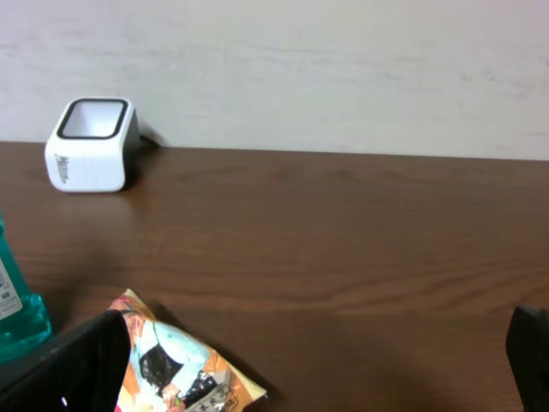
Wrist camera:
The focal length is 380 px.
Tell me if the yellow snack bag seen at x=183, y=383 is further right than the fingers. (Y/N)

N

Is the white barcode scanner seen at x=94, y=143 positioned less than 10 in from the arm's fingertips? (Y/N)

N

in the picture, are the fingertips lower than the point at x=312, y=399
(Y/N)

N.

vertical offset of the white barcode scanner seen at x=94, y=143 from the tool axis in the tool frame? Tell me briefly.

Move 4.4 cm down.

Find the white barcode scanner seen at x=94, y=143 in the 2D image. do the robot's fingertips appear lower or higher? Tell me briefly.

The robot's fingertips are lower in the 2D image.

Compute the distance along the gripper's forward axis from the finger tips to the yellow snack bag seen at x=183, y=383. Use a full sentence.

Projected onto the approach axis, the distance from the fingertips to the yellow snack bag seen at x=183, y=383 comes to 8.0 cm.

